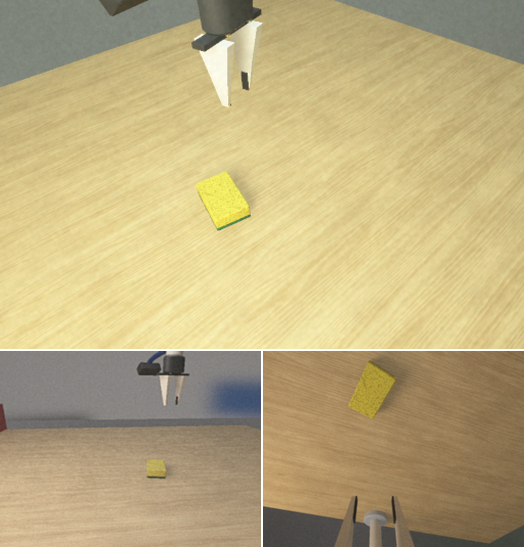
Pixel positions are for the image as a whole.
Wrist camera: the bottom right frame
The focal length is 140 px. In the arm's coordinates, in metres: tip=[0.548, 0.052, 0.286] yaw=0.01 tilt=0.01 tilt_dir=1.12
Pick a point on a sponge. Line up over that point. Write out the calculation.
Sponge: pixel (372, 390)
Going straight down, the gripper lands at: (374, 413)
Offset right in the image: about -0.004 m
Offset up in the image: about 0.054 m
Image right, in the arm's axes = (cos(yaw), sin(yaw)) = (cos(0.01), sin(0.01)) = (1.000, 0.010)
Image up, in the arm's axes = (-sin(yaw), cos(yaw)) = (-0.010, 1.000)
Move = offset right * image right + offset up * image up = -0.004 * (1.000, 0.010) + 0.054 * (-0.010, 1.000) = (-0.005, 0.054) m
Goal = tip + move = (0.548, 0.052) + (-0.005, 0.054) = (0.543, 0.106) m
Length of the move = sqrt((-0.005)^2 + 0.054^2) = 0.054 m
Lined up to begin with (within 0.02 m)? 0.054 >= 0.02, so no
